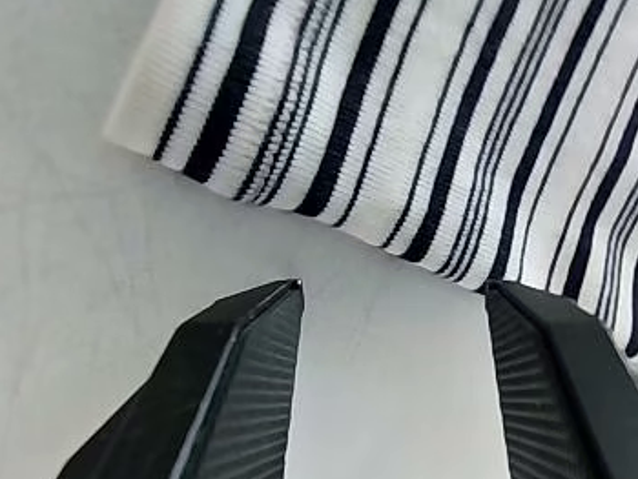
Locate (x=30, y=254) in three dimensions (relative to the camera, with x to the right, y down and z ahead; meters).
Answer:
(-0.047, 0.003, 0.099)

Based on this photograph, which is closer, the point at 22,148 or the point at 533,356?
the point at 533,356

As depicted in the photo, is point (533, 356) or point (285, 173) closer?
point (533, 356)

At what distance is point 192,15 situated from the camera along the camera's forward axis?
0.086 meters

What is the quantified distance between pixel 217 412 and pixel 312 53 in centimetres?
5.6

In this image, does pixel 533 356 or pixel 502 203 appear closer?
pixel 533 356

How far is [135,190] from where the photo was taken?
0.098 m

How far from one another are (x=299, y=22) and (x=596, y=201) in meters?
0.071

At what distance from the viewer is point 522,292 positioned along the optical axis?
77 mm

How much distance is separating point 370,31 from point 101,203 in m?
0.053

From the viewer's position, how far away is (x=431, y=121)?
0.096m

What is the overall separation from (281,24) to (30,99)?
0.040 m

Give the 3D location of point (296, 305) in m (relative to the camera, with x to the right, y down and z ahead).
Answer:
(-0.004, 0.012, 0.099)

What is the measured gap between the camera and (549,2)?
9.8 cm

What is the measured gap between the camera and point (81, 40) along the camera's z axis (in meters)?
0.091

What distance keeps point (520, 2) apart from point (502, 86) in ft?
0.047

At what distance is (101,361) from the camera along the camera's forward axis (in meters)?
0.105

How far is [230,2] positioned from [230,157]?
0.075ft

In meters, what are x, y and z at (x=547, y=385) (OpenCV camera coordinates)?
(0.027, 0.017, 0.062)

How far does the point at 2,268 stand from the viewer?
0.099 meters

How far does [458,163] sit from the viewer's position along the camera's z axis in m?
0.100
